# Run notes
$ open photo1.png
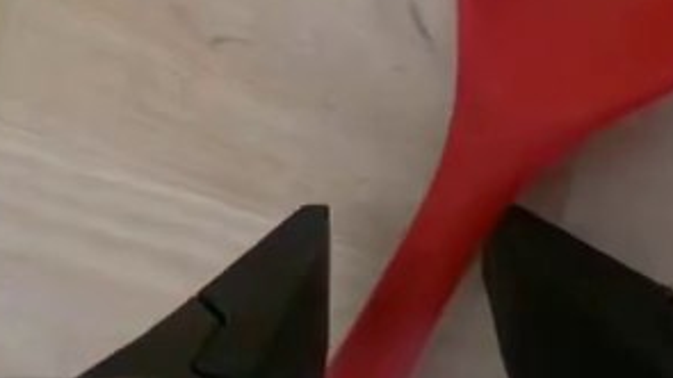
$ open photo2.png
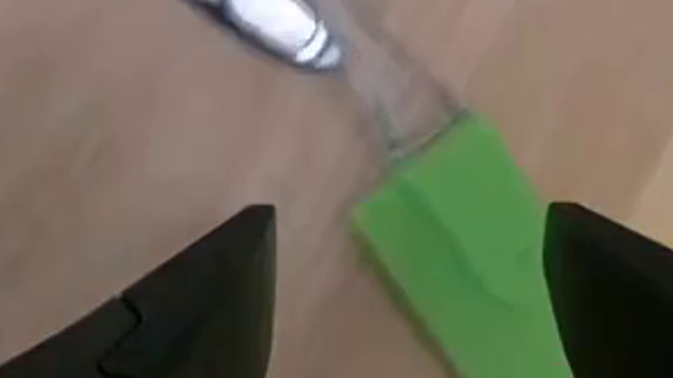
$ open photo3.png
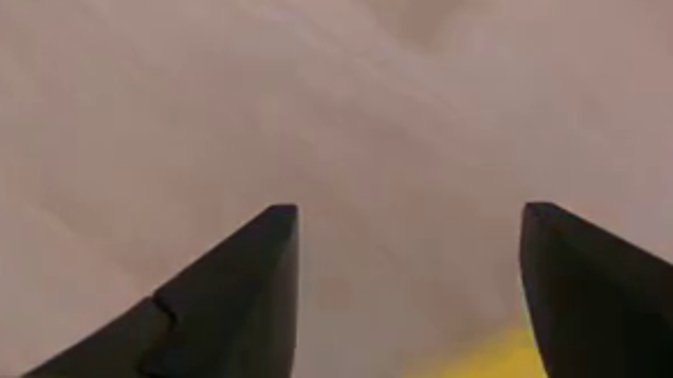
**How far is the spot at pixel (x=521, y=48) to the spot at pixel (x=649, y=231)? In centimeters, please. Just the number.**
5.9

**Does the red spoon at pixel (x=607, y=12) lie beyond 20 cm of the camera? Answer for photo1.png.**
No.

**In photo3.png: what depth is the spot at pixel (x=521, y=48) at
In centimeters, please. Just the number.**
19.1

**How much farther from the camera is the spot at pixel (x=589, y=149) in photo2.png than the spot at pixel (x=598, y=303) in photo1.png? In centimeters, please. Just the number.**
8.8

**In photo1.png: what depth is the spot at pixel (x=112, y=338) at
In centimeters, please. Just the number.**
13.1

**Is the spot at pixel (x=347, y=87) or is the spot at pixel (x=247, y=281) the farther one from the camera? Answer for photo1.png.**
spot at pixel (x=347, y=87)

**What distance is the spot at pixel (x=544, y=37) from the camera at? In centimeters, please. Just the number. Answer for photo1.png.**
8.7

